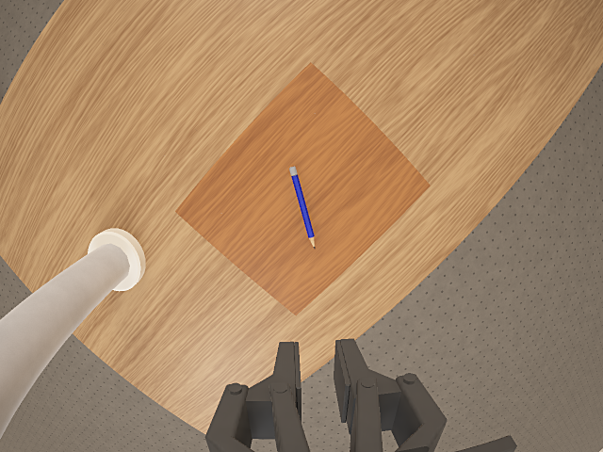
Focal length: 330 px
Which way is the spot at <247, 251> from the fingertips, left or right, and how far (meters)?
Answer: left 0.064m
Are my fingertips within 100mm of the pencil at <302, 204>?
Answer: no
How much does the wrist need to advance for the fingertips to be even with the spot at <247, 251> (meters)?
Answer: 0.287m
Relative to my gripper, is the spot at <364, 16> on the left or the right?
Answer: right
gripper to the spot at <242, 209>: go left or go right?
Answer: left
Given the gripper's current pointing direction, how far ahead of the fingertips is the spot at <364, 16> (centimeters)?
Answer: 29.1cm
